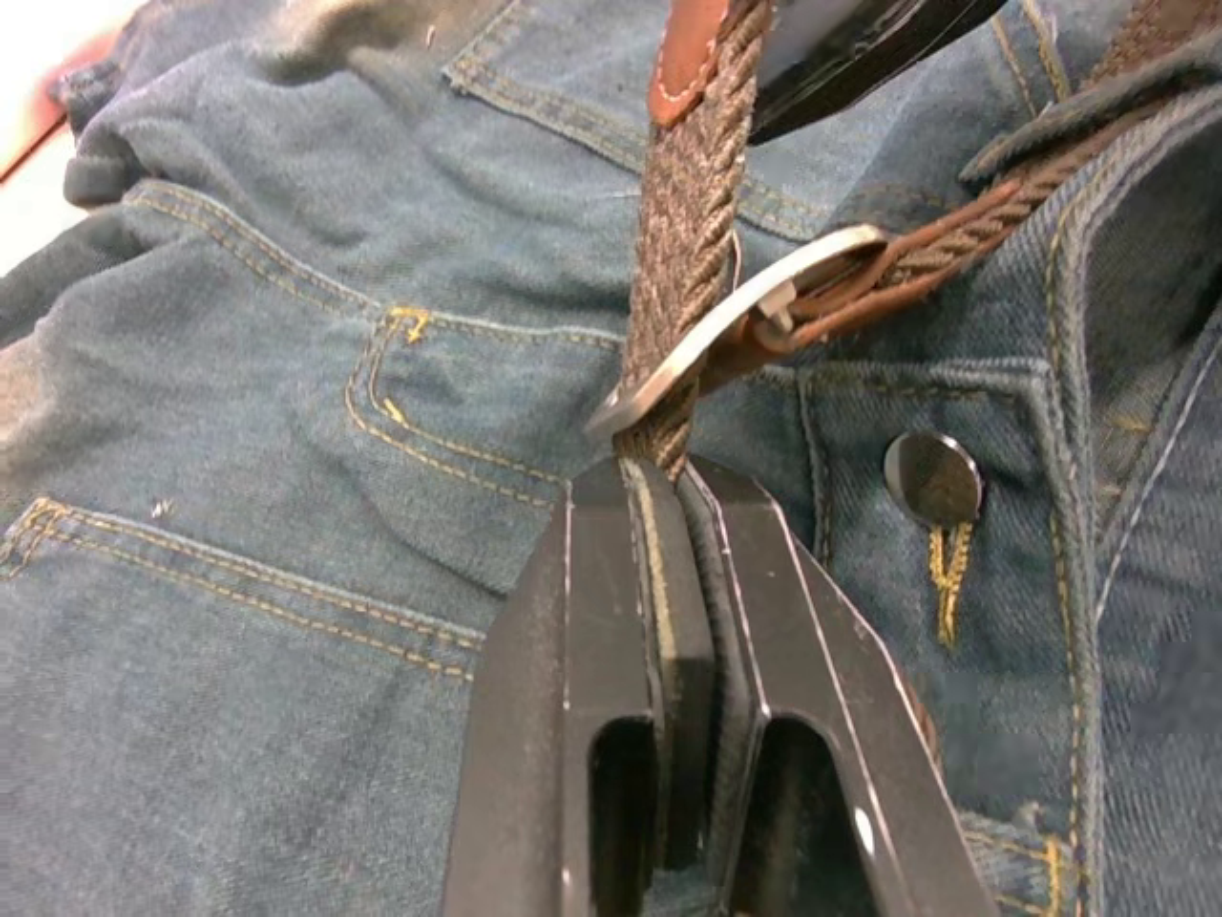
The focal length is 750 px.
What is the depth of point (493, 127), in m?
0.26
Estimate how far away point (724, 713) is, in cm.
6.2
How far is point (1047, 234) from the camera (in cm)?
8.3
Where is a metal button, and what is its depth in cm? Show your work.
Pixel: (936, 486)
Endpoints: (886, 479), (980, 479)
Apparent size = 980 - 886 = 94 px
Physical size ≈ 1.1 cm
Depth = focal length * physical size / apparent size = 750 * 1.1 / 94 = 8.8 cm
